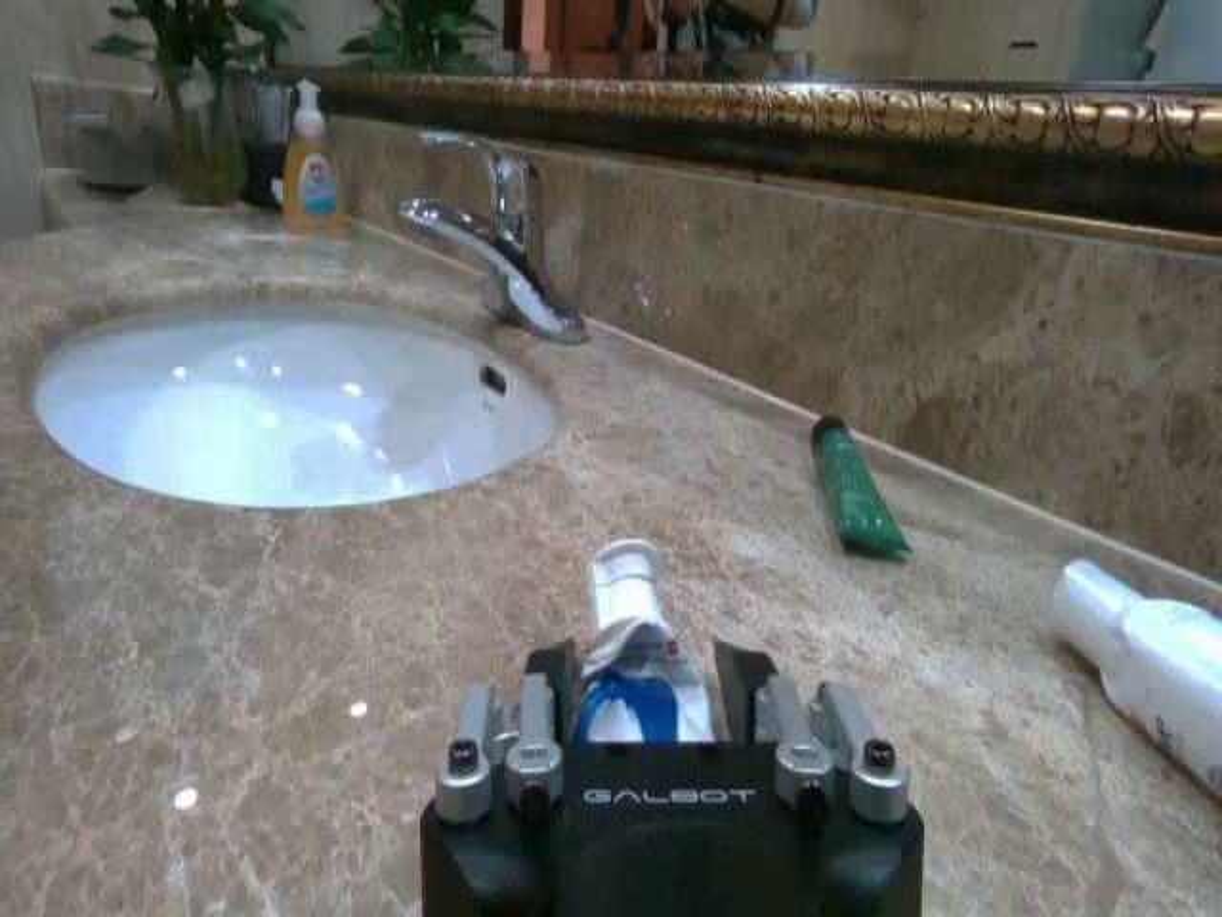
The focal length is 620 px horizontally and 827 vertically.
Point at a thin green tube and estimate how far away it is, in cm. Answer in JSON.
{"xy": [854, 491], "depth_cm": 33.5}
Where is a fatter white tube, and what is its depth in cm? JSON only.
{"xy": [1150, 665], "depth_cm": 22.0}
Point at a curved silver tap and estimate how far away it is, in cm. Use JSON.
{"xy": [491, 235], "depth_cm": 56.5}
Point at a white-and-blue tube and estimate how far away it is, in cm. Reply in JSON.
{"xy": [629, 660], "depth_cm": 19.5}
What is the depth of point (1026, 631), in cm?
27.6
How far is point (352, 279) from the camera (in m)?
0.71
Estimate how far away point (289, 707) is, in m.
0.20
